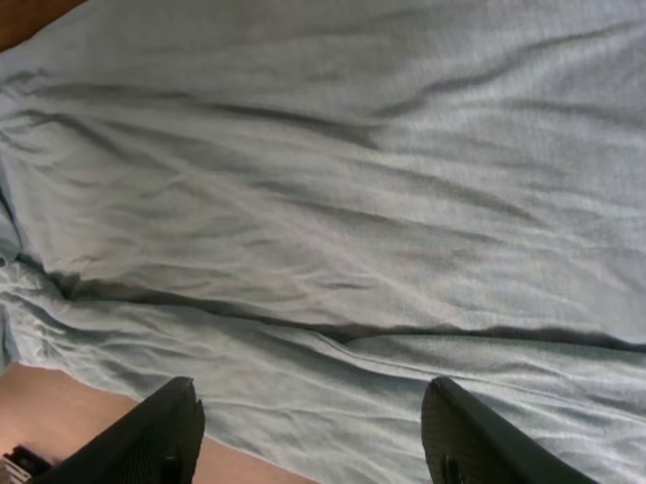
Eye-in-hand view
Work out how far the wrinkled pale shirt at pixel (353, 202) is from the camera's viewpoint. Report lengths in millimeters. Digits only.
202
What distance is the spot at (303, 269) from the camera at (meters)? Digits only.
0.229
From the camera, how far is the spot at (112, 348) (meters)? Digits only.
0.340
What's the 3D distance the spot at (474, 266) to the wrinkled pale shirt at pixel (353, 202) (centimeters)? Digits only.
6.0
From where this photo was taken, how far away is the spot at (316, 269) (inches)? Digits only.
8.8
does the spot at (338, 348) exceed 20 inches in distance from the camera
no
